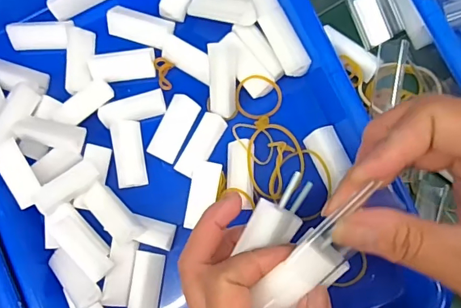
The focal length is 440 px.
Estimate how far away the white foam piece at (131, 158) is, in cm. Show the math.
Edge pixels: (123, 120), (133, 187)
True span ≈ 4.8 cm
Span in the image = √((133 − 123)² + (187 − 120)²) = 68 px
Depth = focal length × true span / span in the image = 440 × 4.8 / 68 = 31.1 cm
